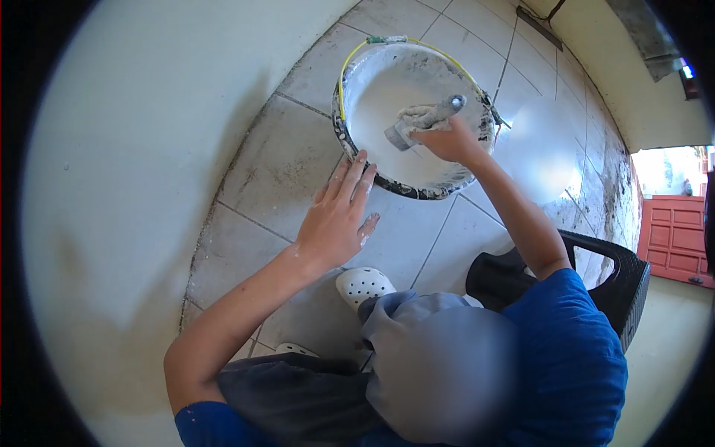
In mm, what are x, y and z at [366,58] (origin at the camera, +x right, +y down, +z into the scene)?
(-12, -273, 312)

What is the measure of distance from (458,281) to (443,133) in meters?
0.45

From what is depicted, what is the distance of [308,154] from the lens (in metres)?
0.51

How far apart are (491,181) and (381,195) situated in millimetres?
313

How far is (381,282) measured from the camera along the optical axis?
51.6 cm

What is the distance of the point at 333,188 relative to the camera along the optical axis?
0.997ft

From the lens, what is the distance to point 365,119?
429mm

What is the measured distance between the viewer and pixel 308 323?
1.727 feet

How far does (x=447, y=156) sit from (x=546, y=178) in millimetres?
676

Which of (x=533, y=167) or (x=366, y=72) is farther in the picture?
(x=533, y=167)

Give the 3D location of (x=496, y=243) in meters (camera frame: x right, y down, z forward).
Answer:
(0.370, 0.067, 0.617)

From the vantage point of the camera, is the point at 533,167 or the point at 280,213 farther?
the point at 533,167

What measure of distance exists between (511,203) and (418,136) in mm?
159

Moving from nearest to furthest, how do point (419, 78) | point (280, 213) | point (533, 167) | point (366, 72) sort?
point (366, 72), point (419, 78), point (280, 213), point (533, 167)

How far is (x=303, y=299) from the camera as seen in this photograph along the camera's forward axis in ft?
1.71

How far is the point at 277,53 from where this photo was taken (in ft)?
1.24

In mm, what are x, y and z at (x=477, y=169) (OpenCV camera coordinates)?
(134, -67, 269)

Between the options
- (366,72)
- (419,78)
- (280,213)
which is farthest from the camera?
(280,213)

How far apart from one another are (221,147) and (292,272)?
1.183 feet

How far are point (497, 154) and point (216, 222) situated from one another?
826 millimetres

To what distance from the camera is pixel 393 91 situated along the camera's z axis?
1.383ft

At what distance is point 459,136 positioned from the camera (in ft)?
0.88
